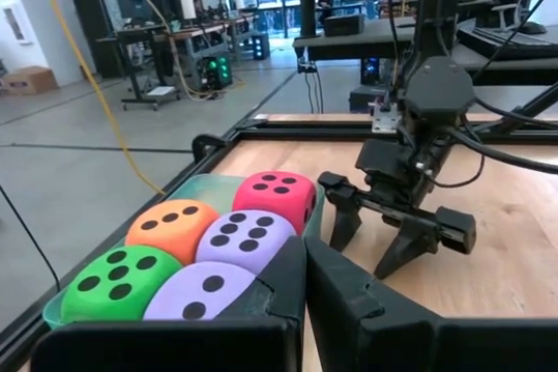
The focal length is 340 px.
So, the red die at x=276, y=192 or the purple dice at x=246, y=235, which would you say is closer to the gripper's fingertips?

purple dice

Which should be considered farther from the gripper's fingertips, the green die at x=111, y=290 or the translucent green tray at x=210, y=189?

translucent green tray

